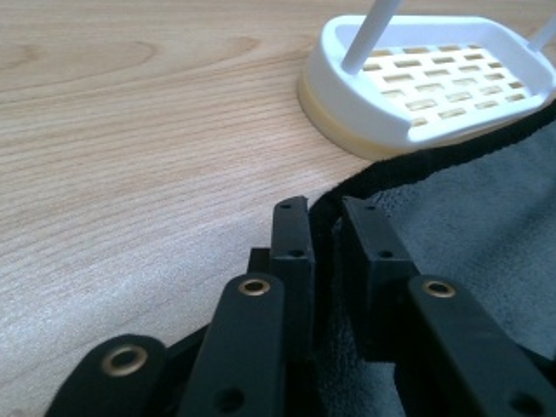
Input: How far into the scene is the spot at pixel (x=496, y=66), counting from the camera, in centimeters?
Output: 22.5 centimeters
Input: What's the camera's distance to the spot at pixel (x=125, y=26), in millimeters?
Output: 157 millimeters
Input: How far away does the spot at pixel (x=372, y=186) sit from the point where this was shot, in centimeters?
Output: 13.9 centimeters
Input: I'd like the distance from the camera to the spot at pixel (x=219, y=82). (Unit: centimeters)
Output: 15.6 centimeters
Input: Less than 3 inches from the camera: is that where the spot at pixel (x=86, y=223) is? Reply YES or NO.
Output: NO
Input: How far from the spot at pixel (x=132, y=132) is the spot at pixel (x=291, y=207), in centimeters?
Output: 6.5 centimeters
